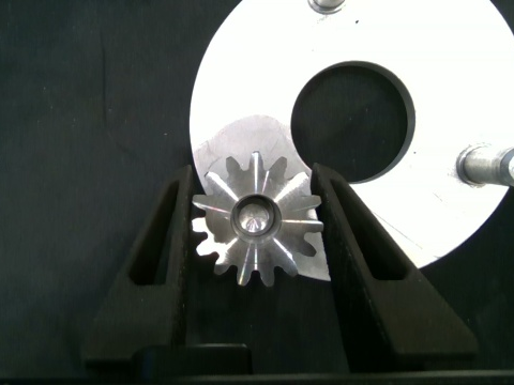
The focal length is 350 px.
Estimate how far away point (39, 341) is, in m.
0.177
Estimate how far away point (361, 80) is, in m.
0.145
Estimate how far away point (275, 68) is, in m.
0.142
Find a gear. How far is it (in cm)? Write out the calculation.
Position in the image: (258, 220)
Edge pixels: (196, 219), (315, 219)
Size in pixels = 315 - 196 = 119 px
Physical size ≈ 3.7 cm
Distance = focal length · physical size / size in pixels = 350 · 3.7 / 119 = 10.9 cm
